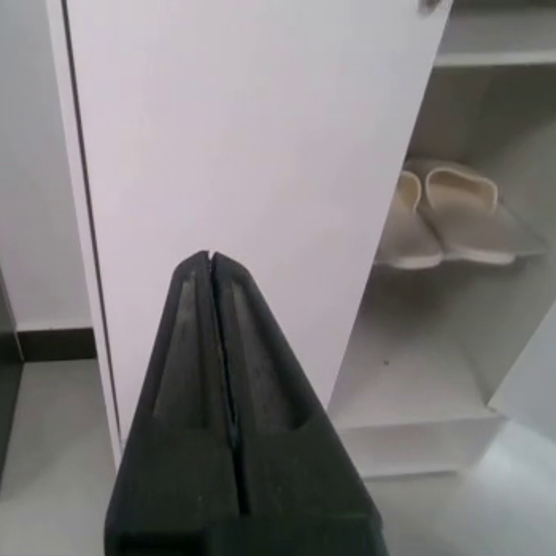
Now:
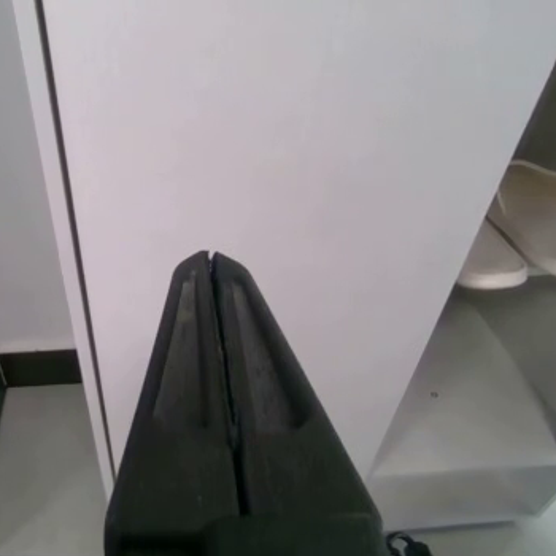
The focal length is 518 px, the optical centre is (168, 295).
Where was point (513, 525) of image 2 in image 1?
[456, 474]
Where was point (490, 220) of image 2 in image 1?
[420, 213]
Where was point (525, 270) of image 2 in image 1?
[439, 255]
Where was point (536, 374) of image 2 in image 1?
[470, 345]
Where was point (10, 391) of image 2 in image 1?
[27, 365]
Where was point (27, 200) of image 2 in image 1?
[46, 200]
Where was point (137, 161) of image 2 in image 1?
[136, 171]
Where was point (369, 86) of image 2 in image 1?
[295, 120]
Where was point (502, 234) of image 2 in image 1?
[430, 226]
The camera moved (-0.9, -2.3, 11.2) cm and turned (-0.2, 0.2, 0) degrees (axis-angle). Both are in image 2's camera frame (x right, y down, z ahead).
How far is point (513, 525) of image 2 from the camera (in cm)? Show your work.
In image 1: (456, 474)
Lens distortion: small
Corrected for the turn = (456, 474) rotated by (0.2, -0.2, 0) degrees = (453, 472)
Disparity in x = 453 - 513 = -60 px
Pixels from centre = 453 - 168 = 285 px
Depth = (focal length · move right - pixels from centre · move ahead) / disparity = (518 · (-0.9) - 285 · 11.2) / (-60) = (-466.2 - 3192) / (-60) = -3658.2 / (-60) = 61.0 cm
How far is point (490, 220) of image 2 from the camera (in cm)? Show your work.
In image 1: (420, 213)
Lens distortion: small
Corrected for the turn = (420, 213) rotated by (0.2, -0.2, 0) degrees = (418, 211)
Disparity in x = 418 - 490 = -72 px
Pixels from centre = 418 - 168 = 250 px
Depth = (focal length · move right - pixels from centre · move ahead) / disparity = (518 · (-0.9) - 250 · 11.2) / (-72) = (-466.2 - 2800) / (-72) = -3266.2 / (-72) = 45.4 cm
